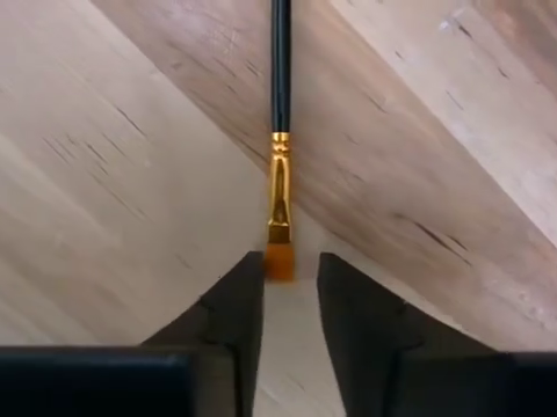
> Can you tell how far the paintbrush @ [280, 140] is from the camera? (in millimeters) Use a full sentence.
From the viewpoint of this photo, the paintbrush @ [280, 140] is 92 mm away.
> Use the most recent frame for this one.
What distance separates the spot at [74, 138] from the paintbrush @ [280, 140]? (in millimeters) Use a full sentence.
The segment joining the spot at [74, 138] and the paintbrush @ [280, 140] has a length of 51 mm.
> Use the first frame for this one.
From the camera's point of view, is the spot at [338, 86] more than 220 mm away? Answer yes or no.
No.
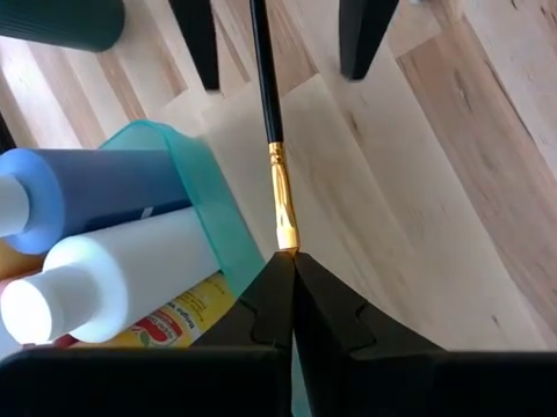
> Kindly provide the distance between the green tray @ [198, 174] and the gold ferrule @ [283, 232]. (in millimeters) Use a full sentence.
Measured point to point, the green tray @ [198, 174] and the gold ferrule @ [283, 232] are 148 mm apart.
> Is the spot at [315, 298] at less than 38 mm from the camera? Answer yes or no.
No.
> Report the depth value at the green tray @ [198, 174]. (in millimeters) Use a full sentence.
The photo places the green tray @ [198, 174] at a depth of 241 mm.
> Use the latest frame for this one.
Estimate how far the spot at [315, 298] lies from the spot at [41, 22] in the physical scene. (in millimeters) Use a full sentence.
Measured in 3D, the distance from the spot at [41, 22] to the spot at [315, 298] is 258 mm.
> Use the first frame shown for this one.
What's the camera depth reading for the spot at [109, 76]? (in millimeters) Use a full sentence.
The spot at [109, 76] lies at roughly 87 mm from the camera.
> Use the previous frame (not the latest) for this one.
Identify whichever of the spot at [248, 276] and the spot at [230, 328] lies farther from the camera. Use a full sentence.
Between the spot at [248, 276] and the spot at [230, 328], the one lying at greater depth is the spot at [248, 276].
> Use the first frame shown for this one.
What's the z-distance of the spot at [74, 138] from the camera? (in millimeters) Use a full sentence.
From the lens, the spot at [74, 138] is about 89 mm away.
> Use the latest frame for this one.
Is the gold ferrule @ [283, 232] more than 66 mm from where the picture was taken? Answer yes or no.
Yes.
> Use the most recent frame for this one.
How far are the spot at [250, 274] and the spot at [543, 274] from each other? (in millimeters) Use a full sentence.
Measured point to point, the spot at [250, 274] and the spot at [543, 274] are 179 mm apart.
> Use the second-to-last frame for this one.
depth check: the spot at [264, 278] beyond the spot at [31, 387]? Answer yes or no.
Yes.
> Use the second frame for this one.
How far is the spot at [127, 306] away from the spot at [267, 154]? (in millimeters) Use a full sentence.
Measured point to point, the spot at [127, 306] and the spot at [267, 154] are 151 mm apart.
